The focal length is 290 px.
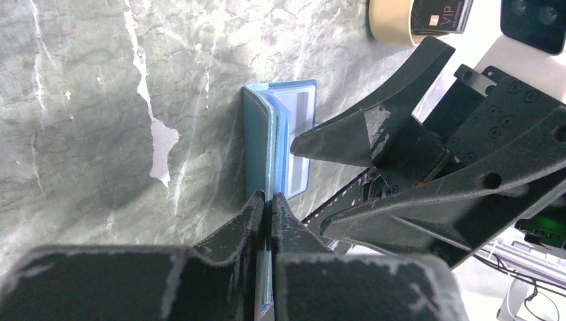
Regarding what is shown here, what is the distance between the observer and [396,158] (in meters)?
0.22

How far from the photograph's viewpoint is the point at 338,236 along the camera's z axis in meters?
0.15

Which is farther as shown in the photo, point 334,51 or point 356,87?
point 356,87

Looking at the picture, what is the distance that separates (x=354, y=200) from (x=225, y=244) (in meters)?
0.33

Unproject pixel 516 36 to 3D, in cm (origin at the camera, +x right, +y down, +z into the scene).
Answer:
(13.6, -7.3, 16.5)

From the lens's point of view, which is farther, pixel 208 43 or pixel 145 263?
pixel 208 43

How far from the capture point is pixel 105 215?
14.1 cm

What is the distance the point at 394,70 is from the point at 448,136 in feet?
0.67

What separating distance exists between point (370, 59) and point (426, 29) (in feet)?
0.31

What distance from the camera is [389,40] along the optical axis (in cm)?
27.9

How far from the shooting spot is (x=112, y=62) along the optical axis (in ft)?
0.41

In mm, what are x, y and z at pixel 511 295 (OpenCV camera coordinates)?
(550, 318, 683)

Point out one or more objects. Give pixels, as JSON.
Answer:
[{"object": "card holder", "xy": [257, 147]}]

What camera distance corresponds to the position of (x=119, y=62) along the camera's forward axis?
0.415 ft

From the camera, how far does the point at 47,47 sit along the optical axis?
0.11 meters

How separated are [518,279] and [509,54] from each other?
28.70 inches

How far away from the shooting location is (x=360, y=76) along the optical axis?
0.30 metres

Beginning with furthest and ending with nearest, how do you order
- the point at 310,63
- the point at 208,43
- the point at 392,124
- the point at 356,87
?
the point at 356,87
the point at 310,63
the point at 392,124
the point at 208,43
